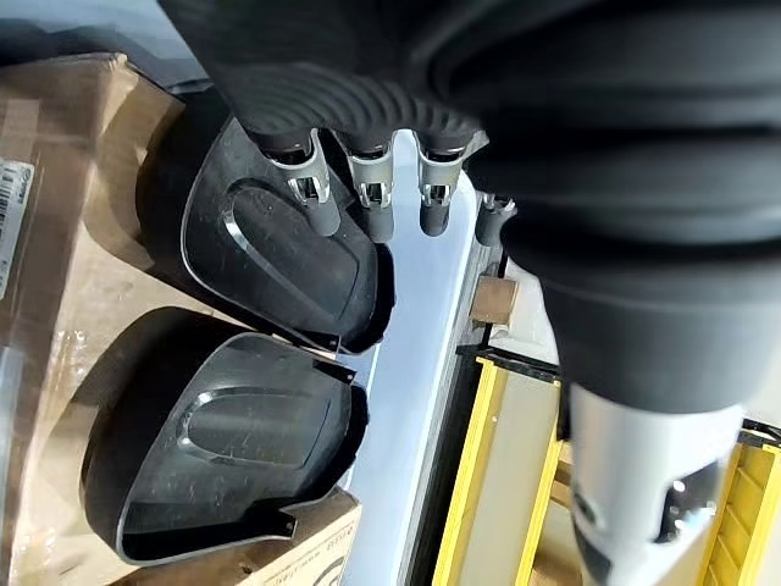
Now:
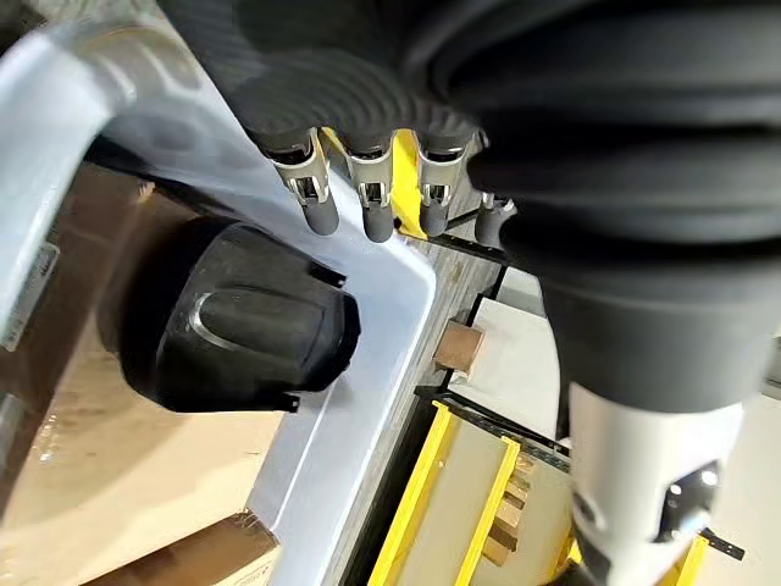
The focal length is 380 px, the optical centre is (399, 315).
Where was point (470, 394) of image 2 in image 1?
[513, 347]
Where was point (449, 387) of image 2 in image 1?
[490, 343]
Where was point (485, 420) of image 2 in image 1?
[532, 369]
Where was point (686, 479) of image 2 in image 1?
on the gripper
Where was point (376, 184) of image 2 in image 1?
on the gripper
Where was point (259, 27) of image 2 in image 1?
on the gripper
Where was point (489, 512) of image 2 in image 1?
[552, 459]
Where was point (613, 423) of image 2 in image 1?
on the gripper
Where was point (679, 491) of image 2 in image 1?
on the gripper
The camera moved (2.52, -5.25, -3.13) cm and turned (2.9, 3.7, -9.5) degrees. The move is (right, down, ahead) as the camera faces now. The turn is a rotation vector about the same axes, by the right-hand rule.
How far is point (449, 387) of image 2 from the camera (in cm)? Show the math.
In image 1: (490, 343)
Lens distortion: small
With the camera's turn undone = (490, 343) rotated by (-2.9, -3.7, 9.5) degrees = (458, 374)
Disparity in y = 374 − 387 = -13 px
Pixels from centre = 374 − 315 = 59 px
Depth = (focal length × move down − pixels from centre × move ahead) ÷ disparity = (380 × (-5.25) − 59 × (-3.13)) ÷ (-13) = (-1995 − (-184.67)) ÷ (-13) = -1810.33 ÷ (-13) = 139.3 cm
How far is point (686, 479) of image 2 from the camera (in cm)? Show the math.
In image 1: it moves with the camera, so can't triangulate
Estimated depth ≈ 6.2 cm
